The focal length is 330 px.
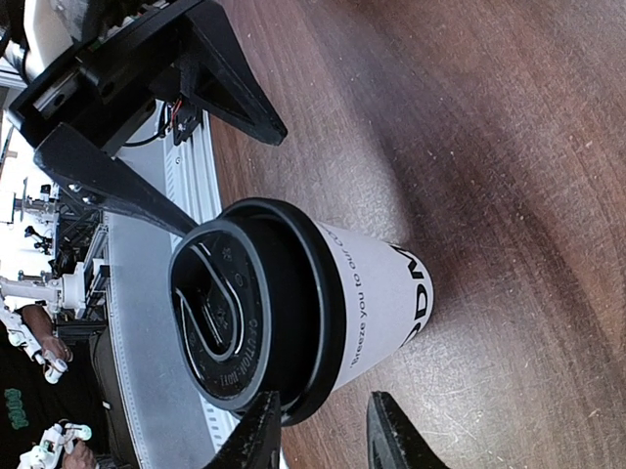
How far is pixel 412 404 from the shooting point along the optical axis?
0.183 m

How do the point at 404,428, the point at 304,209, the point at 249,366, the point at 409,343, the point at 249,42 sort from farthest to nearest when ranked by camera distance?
the point at 249,42 → the point at 304,209 → the point at 409,343 → the point at 249,366 → the point at 404,428

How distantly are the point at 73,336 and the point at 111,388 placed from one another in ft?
0.835

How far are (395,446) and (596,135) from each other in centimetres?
17.1

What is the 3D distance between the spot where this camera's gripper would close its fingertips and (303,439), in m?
0.189

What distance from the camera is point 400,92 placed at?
0.681ft

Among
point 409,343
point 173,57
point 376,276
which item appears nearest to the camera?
point 376,276

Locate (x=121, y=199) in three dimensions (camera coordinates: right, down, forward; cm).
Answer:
(-7.5, -1.2, 11.2)

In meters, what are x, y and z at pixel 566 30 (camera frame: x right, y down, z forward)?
(0.145, -0.118, 0.130)

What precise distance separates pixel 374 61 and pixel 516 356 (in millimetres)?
218

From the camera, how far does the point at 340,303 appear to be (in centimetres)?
9.8

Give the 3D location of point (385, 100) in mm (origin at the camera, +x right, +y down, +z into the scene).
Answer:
(47, -92, 215)

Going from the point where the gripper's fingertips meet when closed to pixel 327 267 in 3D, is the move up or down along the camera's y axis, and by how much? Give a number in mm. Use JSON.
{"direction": "up", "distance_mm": 44}

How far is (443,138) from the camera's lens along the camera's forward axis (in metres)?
0.185

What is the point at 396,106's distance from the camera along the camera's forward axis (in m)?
0.209

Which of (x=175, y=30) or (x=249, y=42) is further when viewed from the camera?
(x=249, y=42)

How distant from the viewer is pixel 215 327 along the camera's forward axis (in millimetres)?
116

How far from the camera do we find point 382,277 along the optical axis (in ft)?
0.425

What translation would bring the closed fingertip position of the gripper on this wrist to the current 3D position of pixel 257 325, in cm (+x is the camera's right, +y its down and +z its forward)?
(-2.0, -2.6, 0.5)

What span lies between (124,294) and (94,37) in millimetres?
586

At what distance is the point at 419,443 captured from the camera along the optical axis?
0.063 metres

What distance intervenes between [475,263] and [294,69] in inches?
9.06

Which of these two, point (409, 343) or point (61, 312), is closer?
point (409, 343)

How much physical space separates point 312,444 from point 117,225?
626mm

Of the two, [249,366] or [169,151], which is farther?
[169,151]

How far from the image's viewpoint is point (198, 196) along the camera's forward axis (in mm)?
381

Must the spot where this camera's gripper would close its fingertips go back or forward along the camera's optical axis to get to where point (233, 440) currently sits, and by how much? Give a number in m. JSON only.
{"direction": "back", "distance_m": 0.027}
